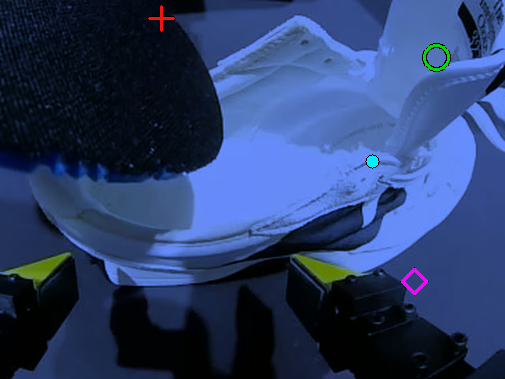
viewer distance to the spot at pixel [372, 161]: 9.1cm
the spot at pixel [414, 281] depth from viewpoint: 19.3cm
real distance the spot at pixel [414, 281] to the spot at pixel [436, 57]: 16.4cm
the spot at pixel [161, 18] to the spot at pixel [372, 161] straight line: 8.1cm
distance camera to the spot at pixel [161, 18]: 7.6cm
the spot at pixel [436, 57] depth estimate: 9.2cm
